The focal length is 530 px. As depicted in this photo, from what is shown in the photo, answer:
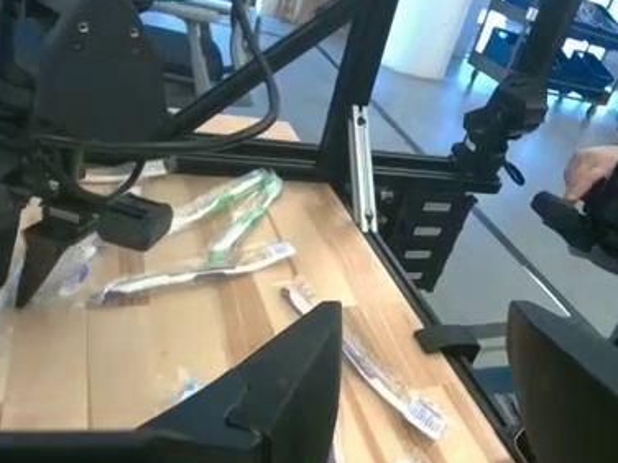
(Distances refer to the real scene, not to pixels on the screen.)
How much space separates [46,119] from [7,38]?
0.06 metres

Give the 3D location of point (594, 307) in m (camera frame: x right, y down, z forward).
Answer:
(1.277, 0.344, 2.231)

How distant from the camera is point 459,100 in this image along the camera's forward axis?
4188 millimetres

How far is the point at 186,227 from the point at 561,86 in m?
5.05

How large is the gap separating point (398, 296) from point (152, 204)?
24.4cm

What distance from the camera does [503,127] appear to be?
0.71m

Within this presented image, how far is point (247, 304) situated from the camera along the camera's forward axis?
0.46 metres

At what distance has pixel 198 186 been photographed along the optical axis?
1.991ft

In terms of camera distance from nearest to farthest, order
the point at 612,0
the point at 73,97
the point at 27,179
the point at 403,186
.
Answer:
the point at 73,97
the point at 27,179
the point at 403,186
the point at 612,0

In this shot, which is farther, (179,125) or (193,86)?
(193,86)

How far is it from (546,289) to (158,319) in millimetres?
2213

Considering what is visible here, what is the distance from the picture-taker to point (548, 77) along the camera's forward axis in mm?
681

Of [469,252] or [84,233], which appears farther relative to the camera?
[469,252]

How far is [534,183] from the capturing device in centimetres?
322.9

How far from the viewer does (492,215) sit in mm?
2824

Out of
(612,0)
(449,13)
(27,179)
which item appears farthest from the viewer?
(612,0)

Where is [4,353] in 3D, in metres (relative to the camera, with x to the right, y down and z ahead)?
(-0.195, 0.079, 0.373)

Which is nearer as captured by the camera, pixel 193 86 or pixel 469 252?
pixel 193 86

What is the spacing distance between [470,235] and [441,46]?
2.31 metres

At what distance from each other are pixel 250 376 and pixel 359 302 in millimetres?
427

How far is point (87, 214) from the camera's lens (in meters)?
0.37

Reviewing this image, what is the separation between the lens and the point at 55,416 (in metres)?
0.34

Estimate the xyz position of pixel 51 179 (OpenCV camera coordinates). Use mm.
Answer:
(-152, -31, 341)
